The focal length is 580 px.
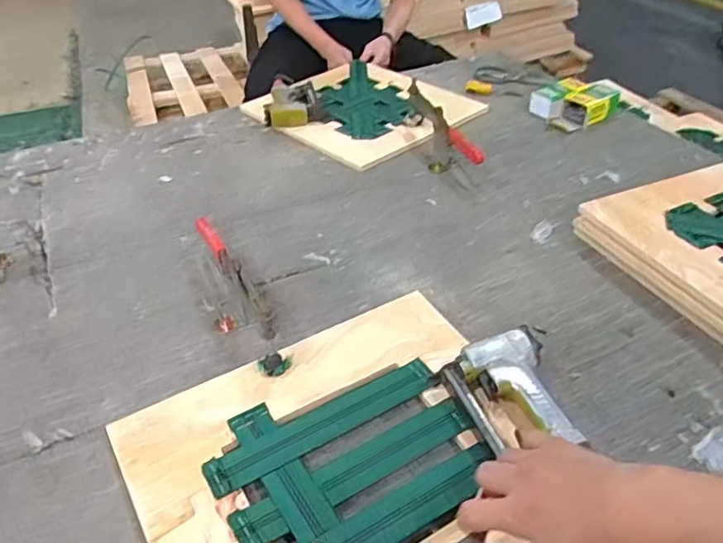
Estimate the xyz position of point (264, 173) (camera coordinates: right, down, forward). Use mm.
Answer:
(-193, -195, 1150)

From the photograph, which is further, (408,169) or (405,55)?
(405,55)

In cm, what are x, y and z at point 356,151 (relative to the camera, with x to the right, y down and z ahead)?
(-1.1, -24.8, 119.2)

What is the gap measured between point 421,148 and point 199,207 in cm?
46.6

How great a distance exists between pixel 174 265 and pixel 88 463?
353mm

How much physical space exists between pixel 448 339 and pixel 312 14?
51.29 inches

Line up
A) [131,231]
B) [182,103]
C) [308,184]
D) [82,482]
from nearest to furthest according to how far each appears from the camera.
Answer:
[82,482] → [131,231] → [308,184] → [182,103]

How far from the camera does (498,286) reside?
858 mm

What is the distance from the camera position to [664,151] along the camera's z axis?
4.013ft

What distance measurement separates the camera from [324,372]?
726 millimetres

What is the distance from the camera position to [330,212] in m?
1.038

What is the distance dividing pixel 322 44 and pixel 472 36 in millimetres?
1032

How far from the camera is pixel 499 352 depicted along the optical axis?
692 mm

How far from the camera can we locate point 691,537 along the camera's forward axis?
0.403 metres

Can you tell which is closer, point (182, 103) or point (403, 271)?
point (403, 271)

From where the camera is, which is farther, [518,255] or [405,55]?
[405,55]

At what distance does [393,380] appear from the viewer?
2.373 ft

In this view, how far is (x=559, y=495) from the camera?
0.448 meters

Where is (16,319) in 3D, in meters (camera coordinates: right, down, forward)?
(-0.496, 0.069, 0.830)

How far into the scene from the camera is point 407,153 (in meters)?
1.213

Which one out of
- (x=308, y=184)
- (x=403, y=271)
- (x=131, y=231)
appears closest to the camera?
(x=403, y=271)

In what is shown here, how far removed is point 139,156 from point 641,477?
1095 millimetres

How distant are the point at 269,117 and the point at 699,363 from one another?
0.937m
